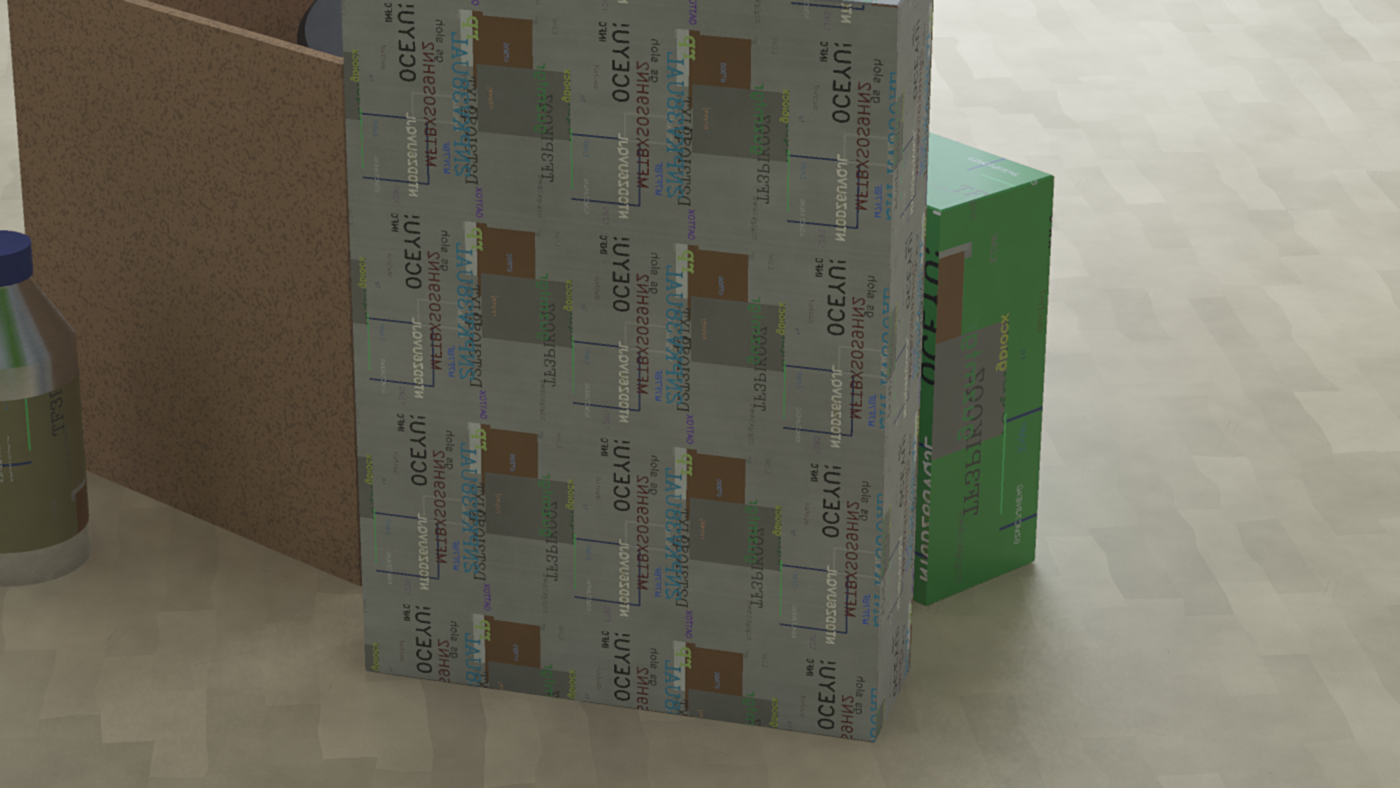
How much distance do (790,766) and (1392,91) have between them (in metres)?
0.877

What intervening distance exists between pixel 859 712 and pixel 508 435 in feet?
0.539

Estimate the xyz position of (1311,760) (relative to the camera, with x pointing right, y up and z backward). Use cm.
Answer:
(22.4, -13.4, -124.0)

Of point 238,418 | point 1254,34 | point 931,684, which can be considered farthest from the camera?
point 1254,34

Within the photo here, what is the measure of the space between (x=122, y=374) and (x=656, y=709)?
0.305 m

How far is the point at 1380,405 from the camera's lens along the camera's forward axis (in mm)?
1542

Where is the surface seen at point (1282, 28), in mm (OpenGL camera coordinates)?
(357, 224, -2078)

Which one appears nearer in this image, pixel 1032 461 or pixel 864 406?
pixel 864 406

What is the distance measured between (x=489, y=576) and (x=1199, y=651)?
0.919 feet

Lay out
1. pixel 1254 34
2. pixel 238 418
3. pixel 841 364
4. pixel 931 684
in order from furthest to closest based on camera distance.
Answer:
pixel 1254 34
pixel 238 418
pixel 931 684
pixel 841 364

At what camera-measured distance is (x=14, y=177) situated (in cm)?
181.2

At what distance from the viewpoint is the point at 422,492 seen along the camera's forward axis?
1.260 metres

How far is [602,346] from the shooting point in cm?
121.7

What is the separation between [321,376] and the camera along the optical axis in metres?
1.341

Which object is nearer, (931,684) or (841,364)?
(841,364)

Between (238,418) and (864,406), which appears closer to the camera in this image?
(864,406)

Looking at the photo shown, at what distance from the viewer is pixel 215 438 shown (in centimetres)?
139.9

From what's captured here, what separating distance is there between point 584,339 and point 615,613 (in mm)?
109

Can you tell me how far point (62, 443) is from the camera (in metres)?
1.353

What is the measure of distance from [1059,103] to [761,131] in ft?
2.616

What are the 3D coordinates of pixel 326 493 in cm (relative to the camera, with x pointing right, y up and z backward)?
(-15.0, -4.0, -136.1)

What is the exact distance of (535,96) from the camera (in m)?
1.186

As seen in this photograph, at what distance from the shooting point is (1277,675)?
1.301 meters
